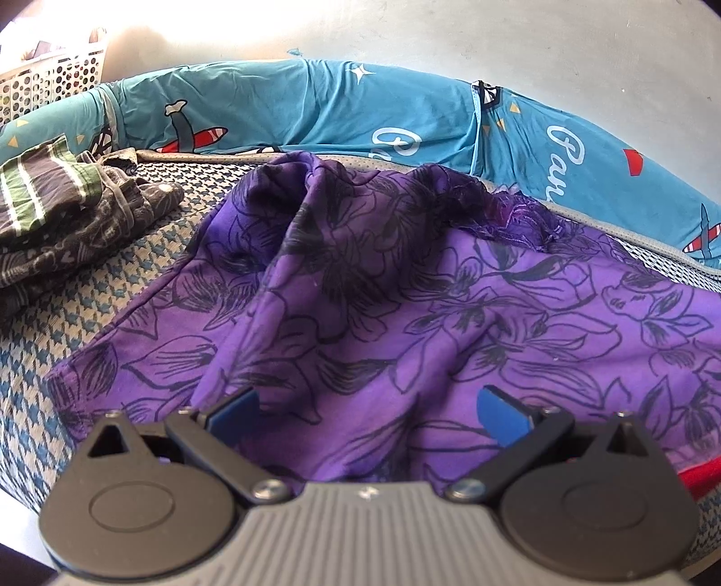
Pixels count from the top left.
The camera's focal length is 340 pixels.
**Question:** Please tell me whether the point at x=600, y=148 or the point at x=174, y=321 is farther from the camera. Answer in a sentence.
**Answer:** Of the two, the point at x=600, y=148 and the point at x=174, y=321, the farther is the point at x=600, y=148.

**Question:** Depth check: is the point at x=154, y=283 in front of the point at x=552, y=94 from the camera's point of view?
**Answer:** yes

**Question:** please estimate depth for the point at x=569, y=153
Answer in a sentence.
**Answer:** The distance between the lens and the point at x=569, y=153 is 0.455m.

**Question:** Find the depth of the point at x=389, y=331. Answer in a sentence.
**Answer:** The point at x=389, y=331 lies at roughly 0.237m from the camera.

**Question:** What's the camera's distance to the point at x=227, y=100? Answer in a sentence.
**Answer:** Along the camera's viewing axis, the point at x=227, y=100 is 0.452m out.

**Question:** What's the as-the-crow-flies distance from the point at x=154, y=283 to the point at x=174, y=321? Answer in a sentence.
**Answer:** The distance of the point at x=154, y=283 from the point at x=174, y=321 is about 0.048m.

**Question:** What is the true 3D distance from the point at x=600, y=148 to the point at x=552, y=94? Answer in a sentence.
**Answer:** In the real scene, the point at x=600, y=148 and the point at x=552, y=94 are separated by 0.139m, point to point.

